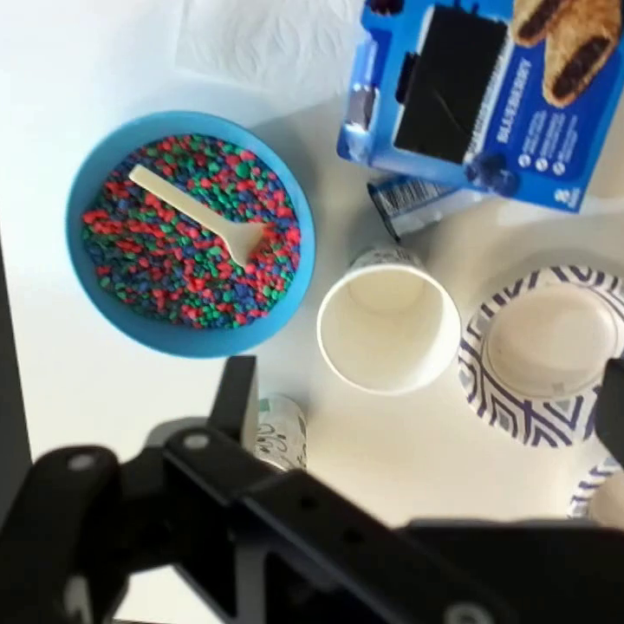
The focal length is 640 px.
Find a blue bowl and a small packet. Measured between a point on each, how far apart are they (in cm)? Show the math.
Blue bowl: pixel (188, 342), depth ≈ 47.3 cm
Small packet: pixel (419, 203), depth ≈ 46.9 cm
Difference across the image ≈ 20.0 cm
Depth difference = 47.3 - 46.9 = 0.4 cm
Distance = sqrt(difference across the image^2 + depth difference^2) = sqrt(20.0^2 + 0.4^2) = 20.0 cm
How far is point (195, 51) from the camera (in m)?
0.46
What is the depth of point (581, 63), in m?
0.40
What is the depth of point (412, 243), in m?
0.49
